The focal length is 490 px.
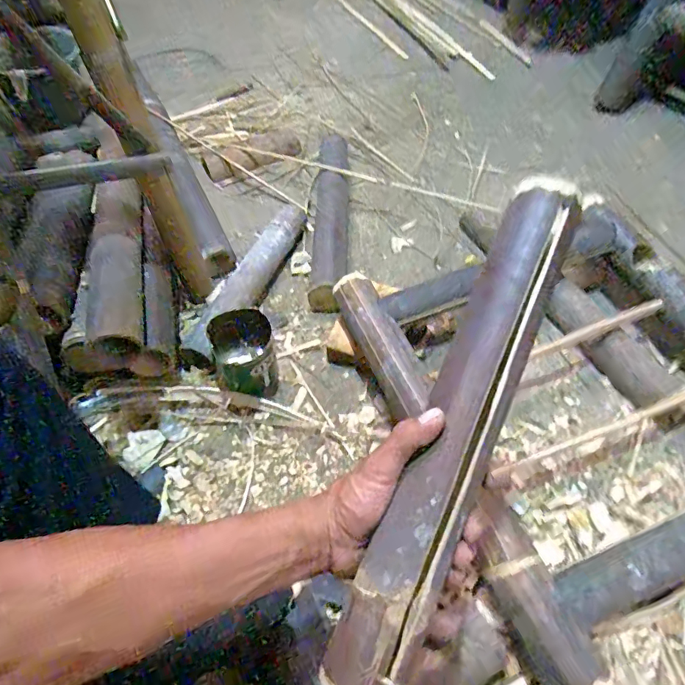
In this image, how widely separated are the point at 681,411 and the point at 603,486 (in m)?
0.185

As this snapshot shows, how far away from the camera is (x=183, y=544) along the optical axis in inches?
13.29

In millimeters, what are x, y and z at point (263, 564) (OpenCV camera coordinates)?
(-57, 160, 351)

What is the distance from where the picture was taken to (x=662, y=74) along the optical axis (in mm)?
1196

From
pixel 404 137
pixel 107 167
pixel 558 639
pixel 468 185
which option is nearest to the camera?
pixel 558 639

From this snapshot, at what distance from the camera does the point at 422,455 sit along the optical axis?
1.183ft

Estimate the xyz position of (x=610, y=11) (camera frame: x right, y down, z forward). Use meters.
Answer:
(0.655, -0.813, 1.247)

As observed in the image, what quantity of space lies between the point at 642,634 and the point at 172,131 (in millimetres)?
1274

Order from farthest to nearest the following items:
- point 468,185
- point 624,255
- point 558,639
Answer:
point 468,185 → point 624,255 → point 558,639

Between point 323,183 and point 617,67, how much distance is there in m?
0.819

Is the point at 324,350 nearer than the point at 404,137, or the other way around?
the point at 324,350

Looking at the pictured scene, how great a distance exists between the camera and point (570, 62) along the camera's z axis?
133.3 centimetres

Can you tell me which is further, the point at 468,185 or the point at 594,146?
the point at 594,146

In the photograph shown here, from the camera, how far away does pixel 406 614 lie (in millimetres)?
330

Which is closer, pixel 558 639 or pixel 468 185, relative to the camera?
pixel 558 639

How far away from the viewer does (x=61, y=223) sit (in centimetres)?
66.4

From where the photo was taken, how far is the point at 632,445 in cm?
72.2

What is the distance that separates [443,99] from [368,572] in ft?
4.129

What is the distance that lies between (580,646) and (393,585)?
0.312 meters

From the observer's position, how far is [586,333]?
744 millimetres

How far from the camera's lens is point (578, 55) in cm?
131.8

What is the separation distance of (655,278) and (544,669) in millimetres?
599

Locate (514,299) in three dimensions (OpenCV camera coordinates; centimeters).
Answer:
(13.1, -3.3, 38.4)
